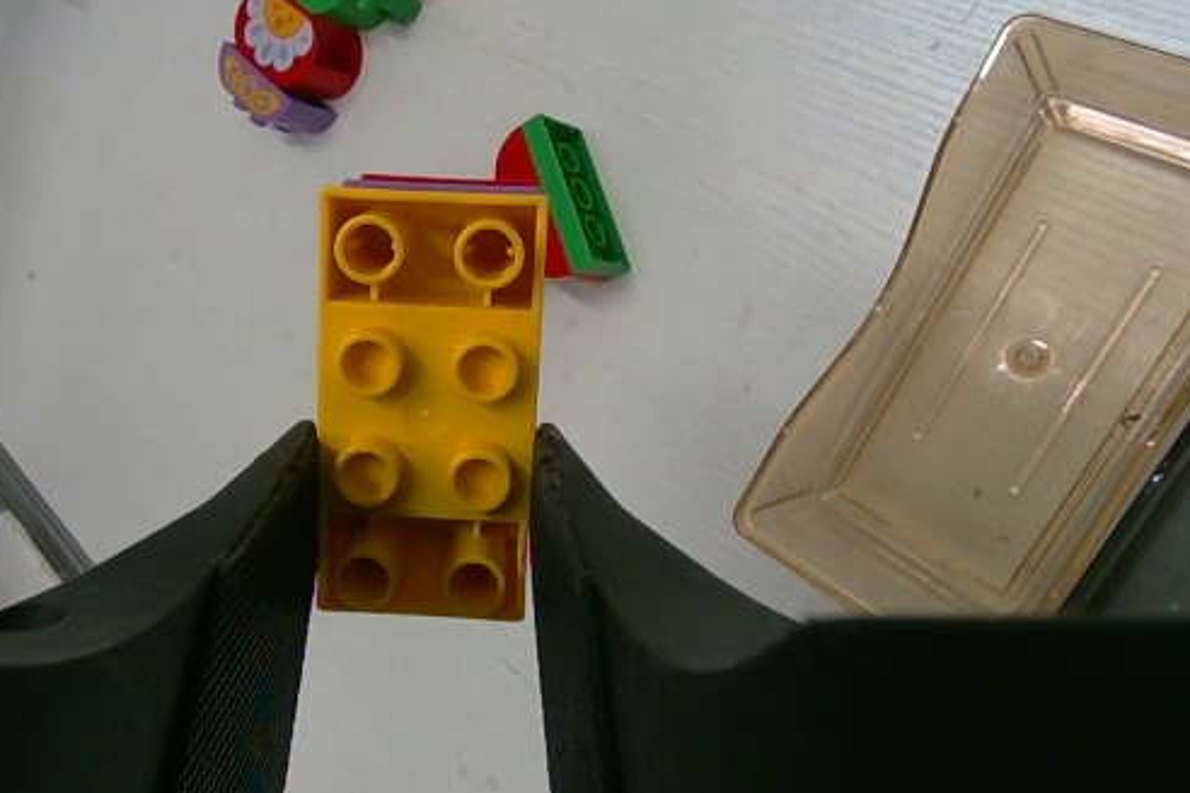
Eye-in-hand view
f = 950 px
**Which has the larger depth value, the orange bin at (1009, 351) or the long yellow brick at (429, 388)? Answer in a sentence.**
Between the orange bin at (1009, 351) and the long yellow brick at (429, 388), the greater distance from the camera belongs to the orange bin.

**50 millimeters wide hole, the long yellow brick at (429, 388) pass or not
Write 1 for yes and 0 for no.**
1

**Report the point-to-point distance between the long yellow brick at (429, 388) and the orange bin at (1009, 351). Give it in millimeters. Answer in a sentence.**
The segment joining the long yellow brick at (429, 388) and the orange bin at (1009, 351) has a length of 240 millimeters.

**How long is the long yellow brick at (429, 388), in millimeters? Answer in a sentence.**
The estimate for the length of the long yellow brick at (429, 388) is 62 millimeters.

